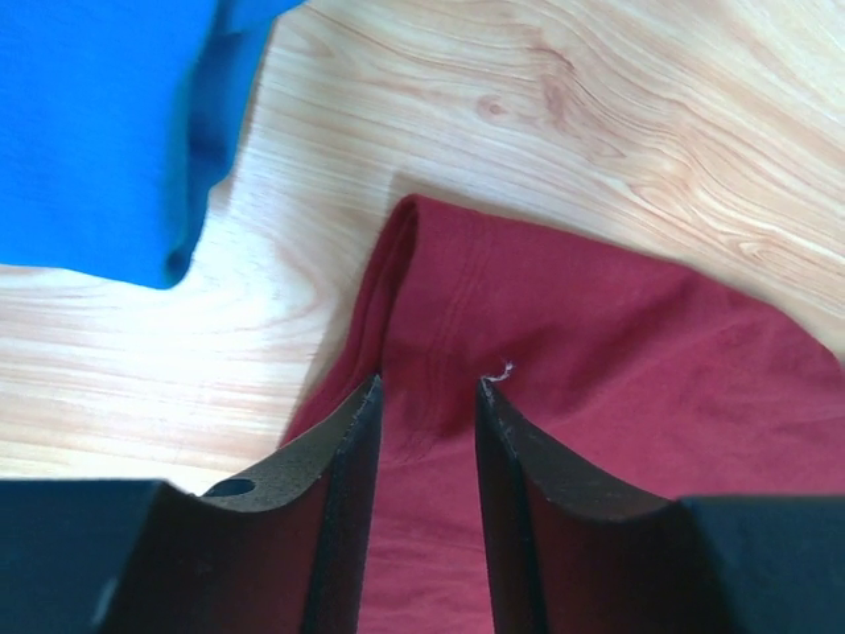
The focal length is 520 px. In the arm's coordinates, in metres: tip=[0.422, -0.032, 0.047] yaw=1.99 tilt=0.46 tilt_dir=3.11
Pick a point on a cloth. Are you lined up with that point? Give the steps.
Cloth: at (667, 375)
Going straight down, the gripper lands at: (410, 345)
Error right in the picture ≈ 0.105 m
Error up in the picture ≈ -0.026 m
Picture right, in the arm's axes = (cos(yaw), sin(yaw)) = (cos(1.99), sin(1.99)) = (-0.407, 0.913)
Picture up, in the arm's axes = (-sin(yaw), cos(yaw)) = (-0.913, -0.407)
Move = error right × picture right + error up × picture up = 0.105 × (-0.407, 0.913) + (-0.026) × (-0.913, -0.407) = (-0.019, 0.106) m
Goal = tip + move = (0.422, -0.032) + (-0.019, 0.106) = (0.403, 0.074) m
Length of the move = √((-0.019)² + 0.106²) = 0.108 m
Lined up (within 0.02 m)? 0.108 ≥ 0.02, so no
